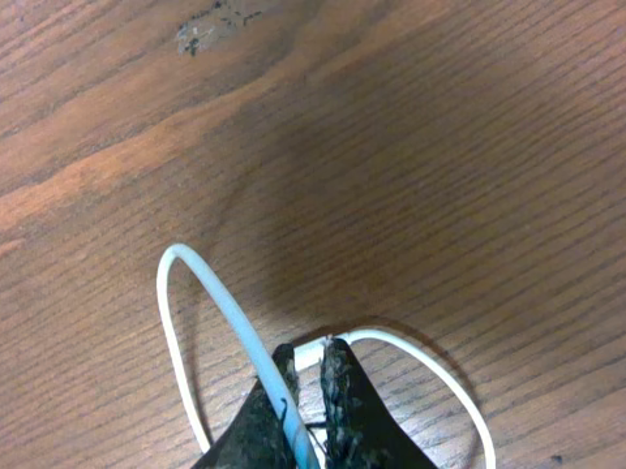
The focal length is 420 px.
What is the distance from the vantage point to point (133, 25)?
17.9 cm

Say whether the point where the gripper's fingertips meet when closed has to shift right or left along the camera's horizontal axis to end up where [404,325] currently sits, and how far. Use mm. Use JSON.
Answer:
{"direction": "right", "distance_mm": 37}

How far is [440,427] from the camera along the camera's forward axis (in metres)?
0.151

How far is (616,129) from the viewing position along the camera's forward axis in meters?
0.155

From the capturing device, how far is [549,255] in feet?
0.502

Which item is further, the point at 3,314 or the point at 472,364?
the point at 3,314

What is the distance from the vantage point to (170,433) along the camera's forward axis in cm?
16.1

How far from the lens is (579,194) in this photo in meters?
0.154

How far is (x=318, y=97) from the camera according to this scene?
16.7cm

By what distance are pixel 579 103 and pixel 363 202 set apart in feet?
0.285

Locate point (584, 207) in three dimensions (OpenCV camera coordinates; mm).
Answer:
(97, -10, 153)

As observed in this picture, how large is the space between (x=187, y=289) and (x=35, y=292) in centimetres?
6.7

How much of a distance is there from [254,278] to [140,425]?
73mm

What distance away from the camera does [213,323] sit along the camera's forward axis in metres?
0.163

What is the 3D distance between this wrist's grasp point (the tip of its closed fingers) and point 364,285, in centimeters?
6.9

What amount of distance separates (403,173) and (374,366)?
0.072 m

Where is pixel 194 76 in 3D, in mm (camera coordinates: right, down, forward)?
(-49, -66, 174)

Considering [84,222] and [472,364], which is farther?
[84,222]

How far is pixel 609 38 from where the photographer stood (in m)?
0.158

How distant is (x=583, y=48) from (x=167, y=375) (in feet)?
0.658

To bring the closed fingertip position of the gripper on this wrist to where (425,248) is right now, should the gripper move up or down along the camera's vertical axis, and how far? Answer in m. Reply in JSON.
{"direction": "up", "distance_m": 0.029}

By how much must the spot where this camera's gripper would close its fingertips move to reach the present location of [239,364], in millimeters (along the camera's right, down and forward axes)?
(-25, 15, 66)

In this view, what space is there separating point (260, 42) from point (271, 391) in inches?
5.73

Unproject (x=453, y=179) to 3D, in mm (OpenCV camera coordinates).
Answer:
(52, -21, 159)
